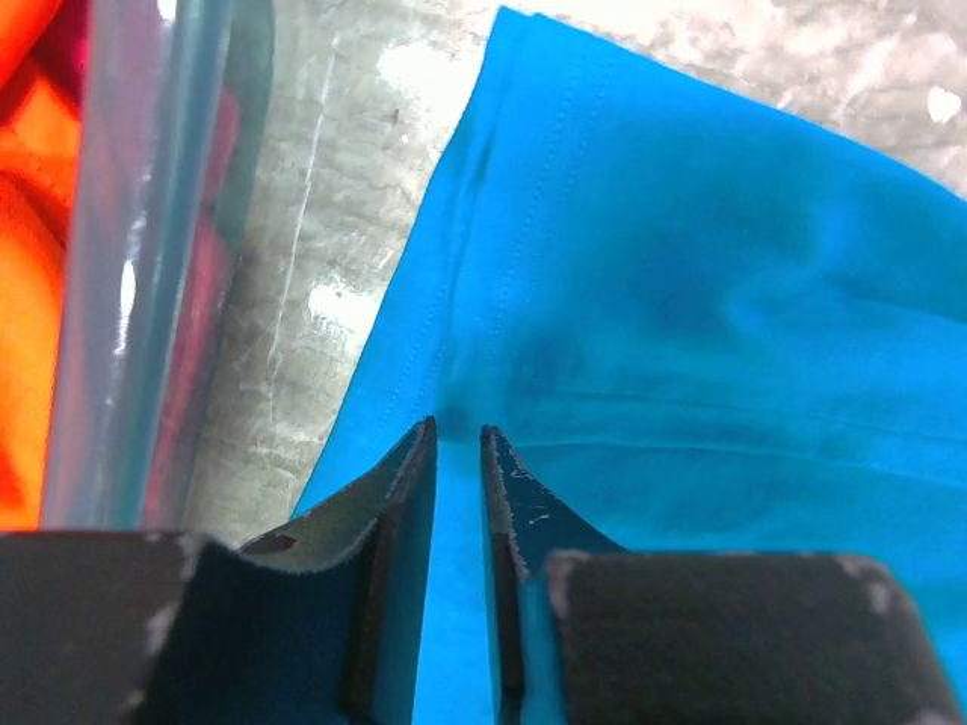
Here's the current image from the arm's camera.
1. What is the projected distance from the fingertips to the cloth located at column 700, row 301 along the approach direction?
The cloth located at column 700, row 301: 2.6 cm.
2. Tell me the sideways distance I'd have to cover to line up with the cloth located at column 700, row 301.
Roughly 6.0 cm to the right for the cloth located at column 700, row 301.
